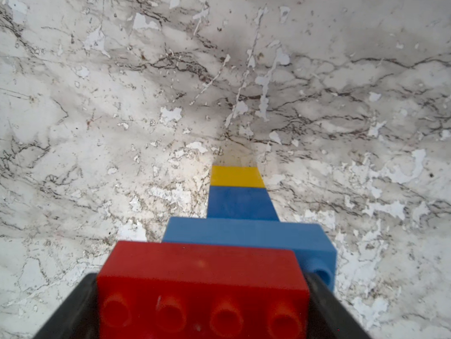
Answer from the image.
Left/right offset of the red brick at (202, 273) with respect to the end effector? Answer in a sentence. With respect to the gripper tips, the lateral displacement of the red brick at (202, 273) is 0.2 cm to the right.
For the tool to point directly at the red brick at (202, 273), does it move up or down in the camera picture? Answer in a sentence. To point right at the red brick at (202, 273), the image-frame shift for the gripper is up.
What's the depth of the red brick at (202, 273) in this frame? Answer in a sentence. From the viewpoint of this photo, the red brick at (202, 273) is 7.9 cm away.
